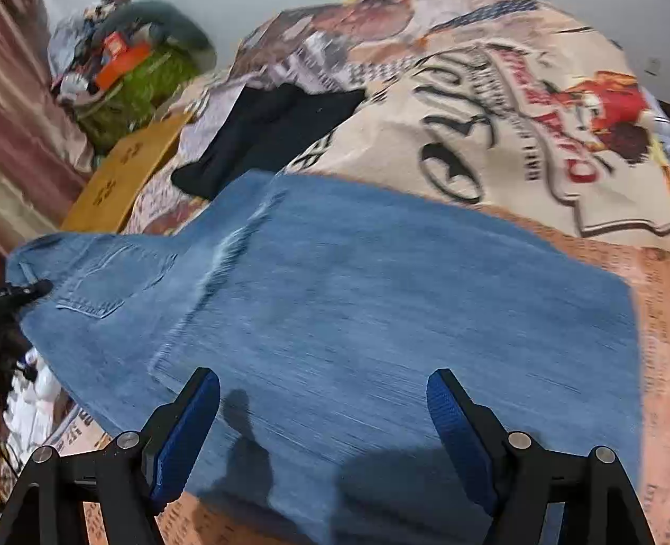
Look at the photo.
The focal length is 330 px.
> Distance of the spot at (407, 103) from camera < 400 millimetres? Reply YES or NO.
YES
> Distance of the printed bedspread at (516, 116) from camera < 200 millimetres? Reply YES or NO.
NO
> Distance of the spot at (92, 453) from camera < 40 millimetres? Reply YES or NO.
NO
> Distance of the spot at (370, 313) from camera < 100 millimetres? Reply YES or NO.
NO
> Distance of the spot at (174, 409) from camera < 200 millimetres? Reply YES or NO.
YES
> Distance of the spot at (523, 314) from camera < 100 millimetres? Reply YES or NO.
NO
